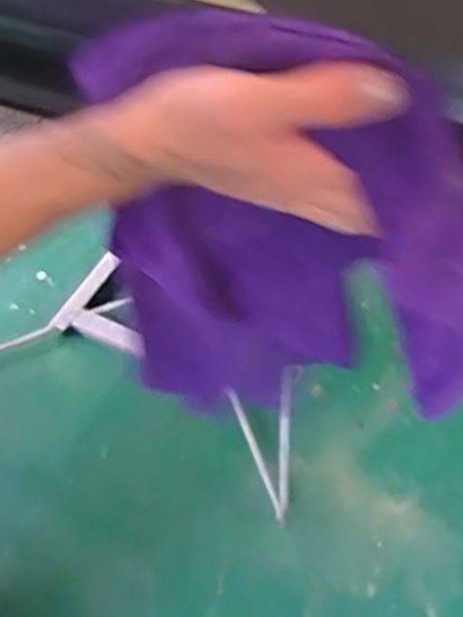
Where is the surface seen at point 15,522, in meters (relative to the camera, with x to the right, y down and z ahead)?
(-0.291, 0.287, 0.960)

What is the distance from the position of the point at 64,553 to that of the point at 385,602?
0.41 meters

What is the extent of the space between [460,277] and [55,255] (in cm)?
94.0

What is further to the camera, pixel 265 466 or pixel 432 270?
pixel 265 466

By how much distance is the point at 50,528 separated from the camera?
95.0 cm

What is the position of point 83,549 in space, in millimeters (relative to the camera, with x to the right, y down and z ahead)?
(-192, 311, 929)

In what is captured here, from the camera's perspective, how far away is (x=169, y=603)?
87.6 centimetres

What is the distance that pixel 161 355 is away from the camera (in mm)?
528

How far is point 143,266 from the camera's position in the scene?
44.4 centimetres

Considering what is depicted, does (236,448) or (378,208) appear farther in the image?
(236,448)

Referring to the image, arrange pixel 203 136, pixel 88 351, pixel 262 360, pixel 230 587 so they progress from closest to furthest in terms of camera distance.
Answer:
pixel 203 136
pixel 262 360
pixel 230 587
pixel 88 351

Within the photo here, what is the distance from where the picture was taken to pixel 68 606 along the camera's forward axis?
2.903 ft

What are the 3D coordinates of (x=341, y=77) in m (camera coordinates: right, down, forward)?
(0.046, -0.096, 0.281)

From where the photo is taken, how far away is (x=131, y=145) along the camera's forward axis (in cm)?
31.2

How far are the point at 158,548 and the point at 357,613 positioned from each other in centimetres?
25.8

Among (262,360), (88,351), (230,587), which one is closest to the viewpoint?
(262,360)

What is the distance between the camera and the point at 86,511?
0.96 m

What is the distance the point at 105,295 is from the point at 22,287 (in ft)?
0.47

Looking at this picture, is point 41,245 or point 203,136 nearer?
point 203,136

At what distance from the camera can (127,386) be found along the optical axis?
1.03m

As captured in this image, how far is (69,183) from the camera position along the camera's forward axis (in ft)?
1.00

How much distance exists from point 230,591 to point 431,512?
27.1cm

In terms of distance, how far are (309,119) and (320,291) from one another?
0.537 ft
